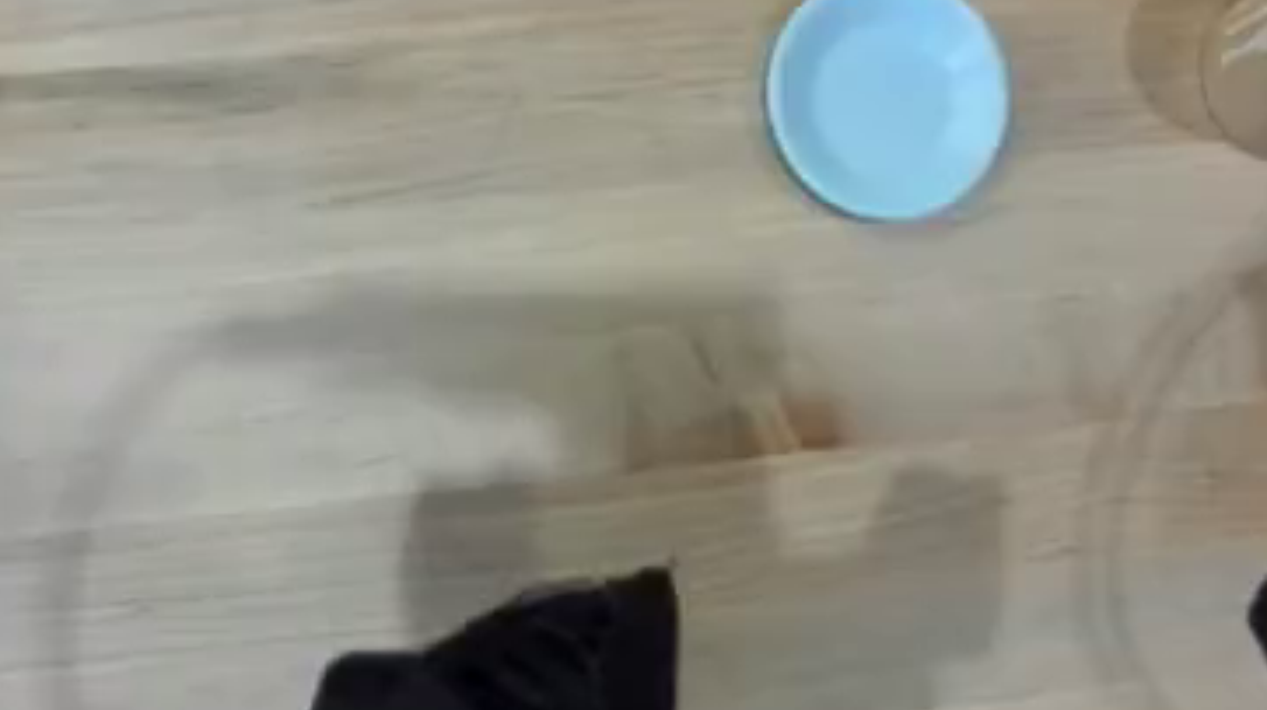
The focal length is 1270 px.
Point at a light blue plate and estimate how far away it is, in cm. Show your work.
Position in the image: (887, 71)
Endpoints: (768, 94), (1006, 94)
Span in pixels = 1006 - 768 = 238 px
Actual span ≈ 7.8 cm
Depth = focal length * actual span / span in pixels = 1270 * 7.8 / 238 = 41.6 cm
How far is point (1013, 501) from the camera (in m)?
0.43
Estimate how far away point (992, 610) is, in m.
0.43
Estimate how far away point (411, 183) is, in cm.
39.8
